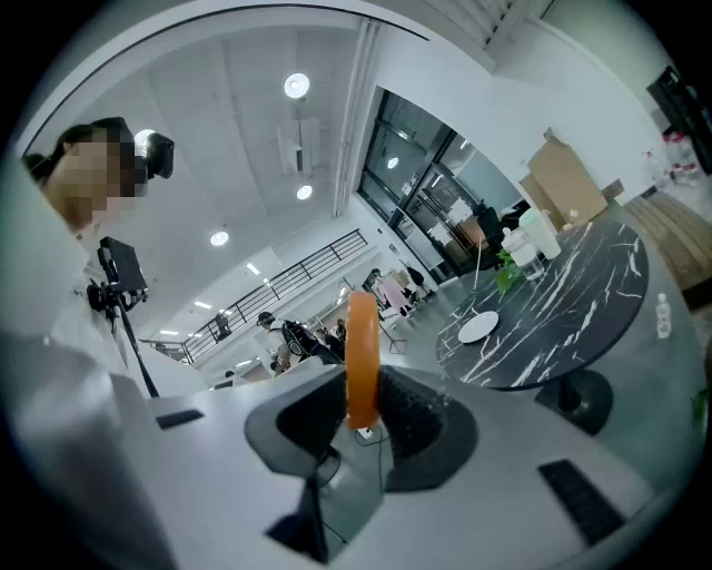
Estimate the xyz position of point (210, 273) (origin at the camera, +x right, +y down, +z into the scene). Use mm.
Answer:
(-5265, -350, 4767)

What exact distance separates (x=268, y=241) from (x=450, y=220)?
594.4 cm

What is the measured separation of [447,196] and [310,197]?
4483 mm

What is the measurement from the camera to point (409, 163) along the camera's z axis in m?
3.611

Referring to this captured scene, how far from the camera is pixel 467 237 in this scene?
11.693ft

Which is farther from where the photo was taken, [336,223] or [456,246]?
[336,223]

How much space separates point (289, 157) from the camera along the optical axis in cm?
353.0

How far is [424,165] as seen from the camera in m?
3.270

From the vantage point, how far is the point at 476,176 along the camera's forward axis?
258.4 centimetres

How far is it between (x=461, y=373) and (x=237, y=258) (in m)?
6.870

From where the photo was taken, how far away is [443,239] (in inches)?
165.21

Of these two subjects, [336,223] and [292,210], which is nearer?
[292,210]

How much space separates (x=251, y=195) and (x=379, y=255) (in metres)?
4.722

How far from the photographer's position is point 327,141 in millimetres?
3941

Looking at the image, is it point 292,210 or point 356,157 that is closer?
point 356,157

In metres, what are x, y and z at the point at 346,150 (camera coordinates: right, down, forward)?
(-0.403, -3.769, 4.064)

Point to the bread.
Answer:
[362, 345]

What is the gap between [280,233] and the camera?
19.178 ft
